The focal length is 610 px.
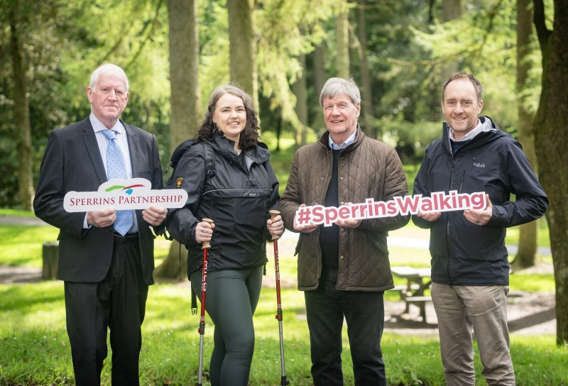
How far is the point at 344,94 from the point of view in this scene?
4082 millimetres

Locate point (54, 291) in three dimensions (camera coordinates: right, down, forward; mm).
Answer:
(-4053, 1735, 10688)

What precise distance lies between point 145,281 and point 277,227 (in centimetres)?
96

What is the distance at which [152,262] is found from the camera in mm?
4137

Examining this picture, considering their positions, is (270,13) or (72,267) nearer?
(72,267)

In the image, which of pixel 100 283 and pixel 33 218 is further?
pixel 33 218

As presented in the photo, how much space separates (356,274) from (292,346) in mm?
2751

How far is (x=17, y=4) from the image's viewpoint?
9.70 meters

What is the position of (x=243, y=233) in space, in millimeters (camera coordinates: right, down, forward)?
(-266, 266, 4012)

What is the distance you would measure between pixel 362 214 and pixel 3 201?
2609 cm

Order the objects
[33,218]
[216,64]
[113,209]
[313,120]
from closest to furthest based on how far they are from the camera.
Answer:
[113,209], [216,64], [33,218], [313,120]

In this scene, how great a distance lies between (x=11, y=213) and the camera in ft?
64.8

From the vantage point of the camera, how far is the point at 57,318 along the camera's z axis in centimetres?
887

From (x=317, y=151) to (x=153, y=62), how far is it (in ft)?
32.7

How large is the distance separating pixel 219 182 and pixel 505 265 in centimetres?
196

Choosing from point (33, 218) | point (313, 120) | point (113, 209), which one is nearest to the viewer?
point (113, 209)

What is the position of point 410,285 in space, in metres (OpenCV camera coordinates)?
(2.28, 1.67, 10.95)

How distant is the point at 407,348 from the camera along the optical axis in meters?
6.42

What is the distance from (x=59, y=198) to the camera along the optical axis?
3.88 m

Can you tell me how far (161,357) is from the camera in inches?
218

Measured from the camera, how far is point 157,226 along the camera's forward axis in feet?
13.4

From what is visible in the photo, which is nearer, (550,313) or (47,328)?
(47,328)

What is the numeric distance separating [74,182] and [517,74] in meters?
11.4
